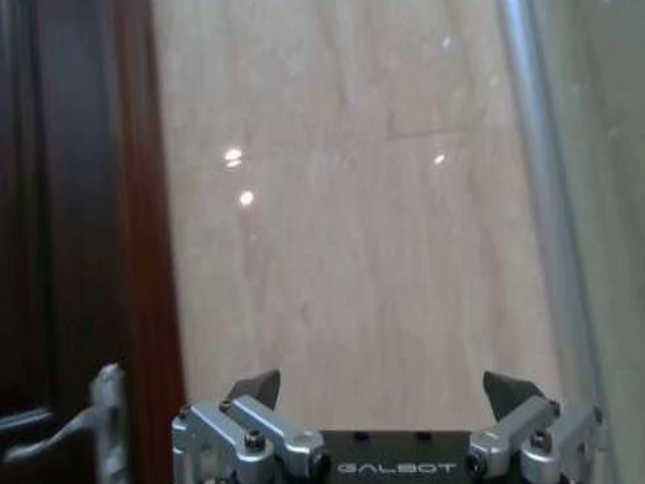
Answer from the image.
[request] How far into the scene is the surface at column 15, row 123, counting from the camera?
Options: 363 mm | 634 mm
[reply] 634 mm
[request] From the camera, how far is the surface at column 316, row 362?
Options: 537 mm | 363 mm | 795 mm
[reply] 537 mm
[request] Out of the surface at column 644, row 50 and the surface at column 329, row 328, which is closer in?
Options: the surface at column 644, row 50 | the surface at column 329, row 328
[reply] the surface at column 329, row 328
[request] What is the distance between the camera and the surface at column 349, row 30?
Options: 606 mm | 1313 mm
[reply] 606 mm
[request] Depth to the surface at column 194, row 274, please.
Options: 539 mm | 1121 mm
[reply] 539 mm
[request] Range to the surface at column 59, row 217?
Options: 624 mm | 1329 mm
[reply] 624 mm
[request] I'd like to know the distance between the surface at column 349, row 30 and the surface at column 15, row 123.
Options: 338 mm | 676 mm | 478 mm
[reply] 478 mm
